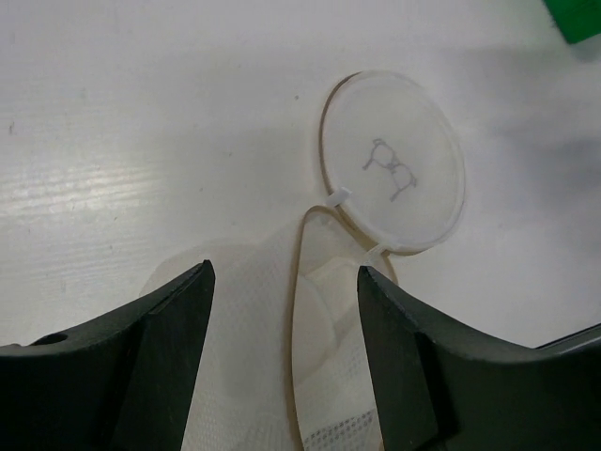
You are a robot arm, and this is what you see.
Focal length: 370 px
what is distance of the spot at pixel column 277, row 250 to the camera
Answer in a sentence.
The range from the camera to the spot at pixel column 277, row 250 is 0.300 m.
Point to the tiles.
I can't find the tiles in this picture.
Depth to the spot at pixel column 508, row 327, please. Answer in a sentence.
Relative to the camera, the spot at pixel column 508, row 327 sits at a depth of 0.380 m.
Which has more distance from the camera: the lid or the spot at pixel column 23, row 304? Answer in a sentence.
Of the spot at pixel column 23, row 304 and the lid, the more remote from the camera is the lid.
